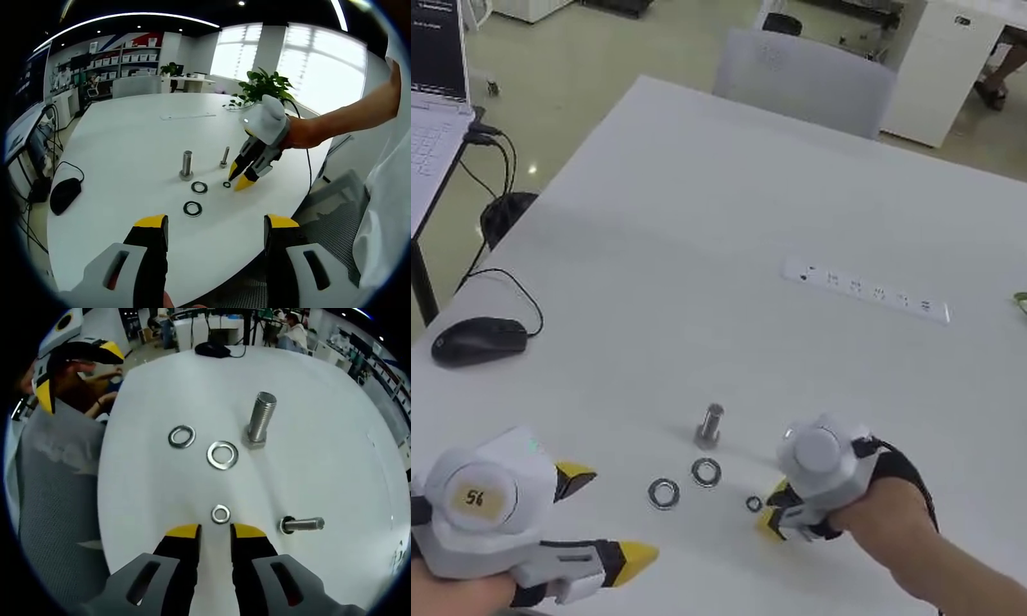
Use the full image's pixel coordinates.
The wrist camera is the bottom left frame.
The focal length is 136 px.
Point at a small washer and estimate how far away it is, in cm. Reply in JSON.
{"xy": [219, 513], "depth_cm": 12.9}
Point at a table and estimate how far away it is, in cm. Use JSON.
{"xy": [308, 436], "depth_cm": 16.0}
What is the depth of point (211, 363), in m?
0.264
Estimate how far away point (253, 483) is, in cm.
13.9
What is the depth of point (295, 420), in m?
0.174
